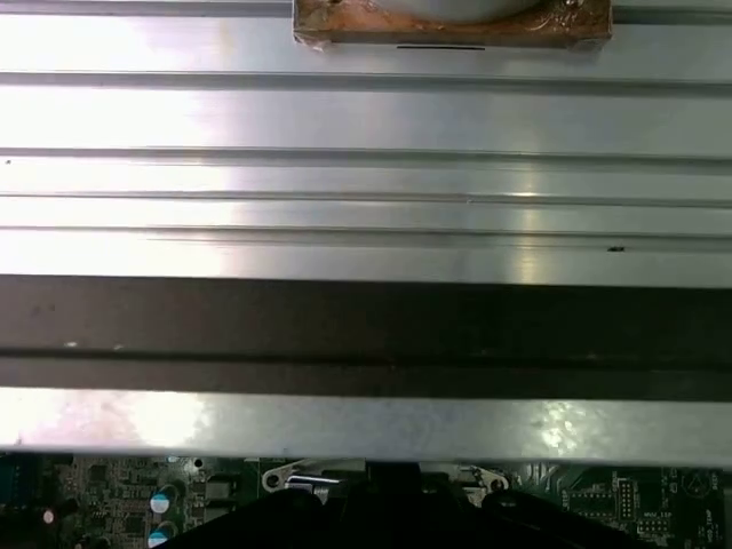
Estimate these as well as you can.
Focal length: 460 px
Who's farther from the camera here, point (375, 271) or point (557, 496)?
Point (375, 271).
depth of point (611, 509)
0.189 m.
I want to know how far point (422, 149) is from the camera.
0.232 m.
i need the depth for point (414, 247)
0.232 m.
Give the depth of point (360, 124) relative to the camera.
0.232 m.
